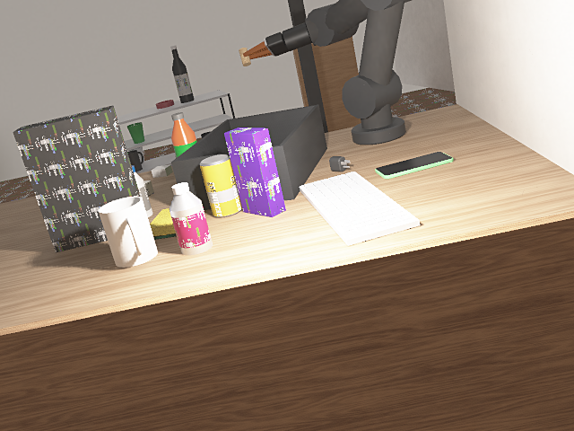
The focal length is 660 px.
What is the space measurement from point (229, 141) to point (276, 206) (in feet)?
0.535

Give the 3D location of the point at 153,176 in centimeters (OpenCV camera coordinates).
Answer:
(-37.6, -11.0, 184.4)

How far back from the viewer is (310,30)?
6.188ft

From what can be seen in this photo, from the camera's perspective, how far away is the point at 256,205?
1.346m

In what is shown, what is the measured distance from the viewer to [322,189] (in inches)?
53.79

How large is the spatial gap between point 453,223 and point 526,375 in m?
0.316

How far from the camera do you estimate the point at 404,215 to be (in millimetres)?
1136

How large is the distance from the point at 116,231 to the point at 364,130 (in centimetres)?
75.0

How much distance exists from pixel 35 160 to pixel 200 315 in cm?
70.2

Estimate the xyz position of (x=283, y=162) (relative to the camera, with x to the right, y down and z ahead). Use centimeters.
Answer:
(-0.7, -11.0, 137.4)

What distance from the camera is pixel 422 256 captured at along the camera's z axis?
2.624 feet

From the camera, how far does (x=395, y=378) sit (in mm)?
856

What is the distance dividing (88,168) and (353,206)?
0.556 m

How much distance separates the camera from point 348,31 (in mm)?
1901

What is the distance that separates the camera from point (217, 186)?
1357 mm

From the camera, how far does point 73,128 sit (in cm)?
132.2

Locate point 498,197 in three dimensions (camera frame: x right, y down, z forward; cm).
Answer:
(37.4, -3.1, 117.0)

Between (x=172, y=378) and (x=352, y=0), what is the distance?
115.3 centimetres
